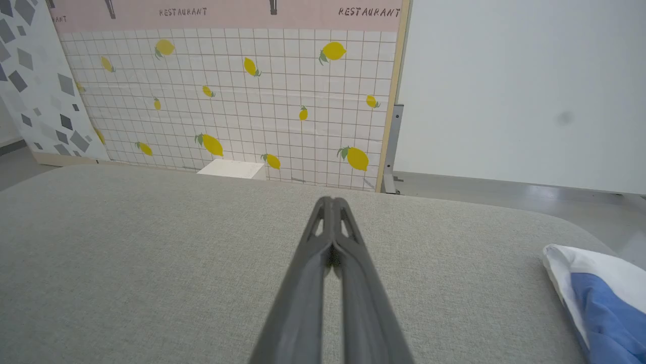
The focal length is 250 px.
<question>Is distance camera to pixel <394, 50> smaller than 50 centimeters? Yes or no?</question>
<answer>No.</answer>
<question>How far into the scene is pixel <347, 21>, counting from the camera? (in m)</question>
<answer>0.742</answer>
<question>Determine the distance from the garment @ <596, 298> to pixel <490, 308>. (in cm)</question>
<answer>8.8</answer>
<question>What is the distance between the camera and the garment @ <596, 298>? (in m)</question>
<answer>0.210</answer>
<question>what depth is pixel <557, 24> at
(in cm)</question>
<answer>75.7</answer>
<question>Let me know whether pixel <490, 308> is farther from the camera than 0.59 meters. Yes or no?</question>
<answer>No.</answer>
